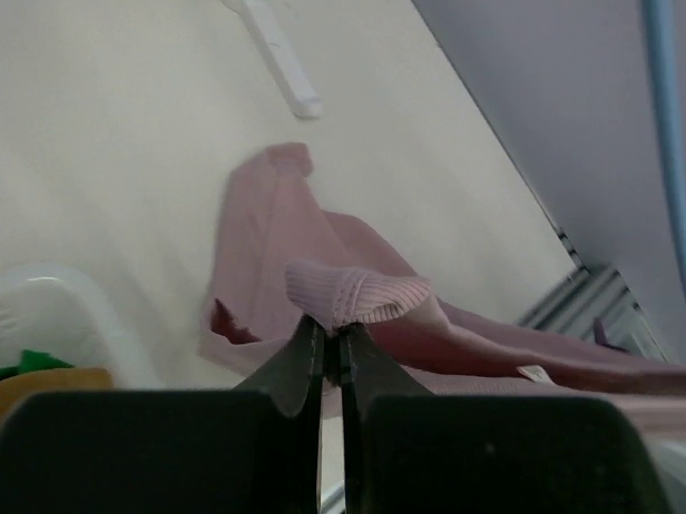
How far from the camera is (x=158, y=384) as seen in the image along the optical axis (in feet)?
0.869

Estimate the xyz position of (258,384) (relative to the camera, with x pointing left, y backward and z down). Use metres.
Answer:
(0.016, -0.081, 0.024)

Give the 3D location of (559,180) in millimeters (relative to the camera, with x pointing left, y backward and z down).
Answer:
(-349, -698, -123)

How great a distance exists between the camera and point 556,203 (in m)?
0.716

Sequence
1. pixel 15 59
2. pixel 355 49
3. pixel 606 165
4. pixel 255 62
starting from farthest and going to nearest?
1. pixel 606 165
2. pixel 355 49
3. pixel 255 62
4. pixel 15 59

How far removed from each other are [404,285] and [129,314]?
30.8 cm

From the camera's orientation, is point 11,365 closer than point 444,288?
Yes

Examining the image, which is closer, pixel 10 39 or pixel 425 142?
pixel 10 39

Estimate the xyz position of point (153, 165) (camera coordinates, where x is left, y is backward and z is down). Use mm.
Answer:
(181, -412, -87)

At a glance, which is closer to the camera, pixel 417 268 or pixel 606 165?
pixel 417 268

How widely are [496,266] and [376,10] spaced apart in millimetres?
406

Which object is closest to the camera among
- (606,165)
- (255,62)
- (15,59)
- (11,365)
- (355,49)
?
(11,365)

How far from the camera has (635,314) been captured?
0.673m

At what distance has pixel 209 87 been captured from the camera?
46.7 centimetres

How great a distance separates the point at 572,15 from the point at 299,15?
373 millimetres

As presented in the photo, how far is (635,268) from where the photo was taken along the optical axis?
2.187ft

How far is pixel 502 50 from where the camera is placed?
26.78 inches

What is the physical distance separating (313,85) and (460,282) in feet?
0.992

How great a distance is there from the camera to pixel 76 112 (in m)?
0.396

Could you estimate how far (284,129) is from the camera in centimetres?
49.3

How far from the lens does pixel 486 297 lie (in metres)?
0.548

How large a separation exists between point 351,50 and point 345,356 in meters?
0.567

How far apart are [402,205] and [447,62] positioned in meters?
0.284
